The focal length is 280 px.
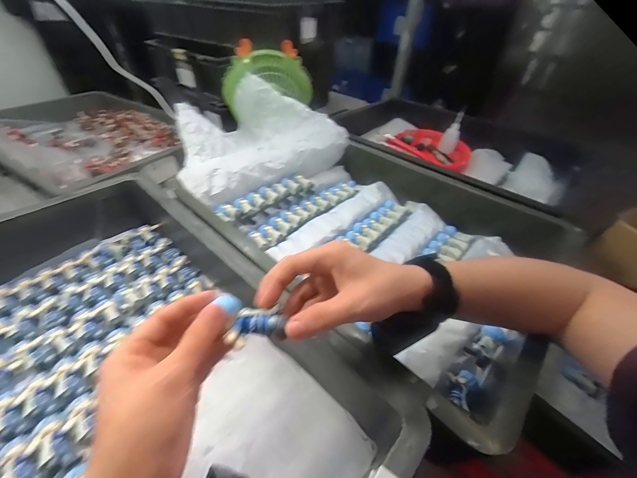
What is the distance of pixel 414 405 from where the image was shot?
0.796 feet

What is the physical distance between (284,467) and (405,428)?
6.50 inches

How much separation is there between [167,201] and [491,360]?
1.710 feet

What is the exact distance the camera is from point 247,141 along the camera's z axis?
0.83 m

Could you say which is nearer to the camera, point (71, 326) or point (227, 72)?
point (71, 326)

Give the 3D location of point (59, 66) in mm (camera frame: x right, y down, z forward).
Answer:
(-1345, -897, 1432)

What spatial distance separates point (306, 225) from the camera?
0.53 meters

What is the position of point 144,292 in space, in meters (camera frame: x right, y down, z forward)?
(-0.269, 0.083, 0.429)

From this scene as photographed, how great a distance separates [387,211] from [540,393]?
54.8 cm

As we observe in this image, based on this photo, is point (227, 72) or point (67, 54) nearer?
point (227, 72)

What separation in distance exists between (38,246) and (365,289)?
658 mm

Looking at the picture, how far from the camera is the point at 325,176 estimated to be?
69.6cm

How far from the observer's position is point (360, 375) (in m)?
0.26

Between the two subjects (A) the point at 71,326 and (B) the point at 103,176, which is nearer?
(A) the point at 71,326

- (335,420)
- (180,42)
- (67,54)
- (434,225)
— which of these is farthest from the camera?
(67,54)

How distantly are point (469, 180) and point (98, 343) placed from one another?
2.198 feet

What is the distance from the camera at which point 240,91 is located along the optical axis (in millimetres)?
776

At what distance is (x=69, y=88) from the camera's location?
1.51 metres

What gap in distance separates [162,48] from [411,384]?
116.4 centimetres

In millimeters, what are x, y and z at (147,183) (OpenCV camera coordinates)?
(-299, -98, 484)

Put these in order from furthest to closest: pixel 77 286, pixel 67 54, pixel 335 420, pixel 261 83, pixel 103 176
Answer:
pixel 67 54 → pixel 261 83 → pixel 103 176 → pixel 77 286 → pixel 335 420

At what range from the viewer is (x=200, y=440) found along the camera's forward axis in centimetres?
32.3

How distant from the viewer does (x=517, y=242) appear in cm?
52.3
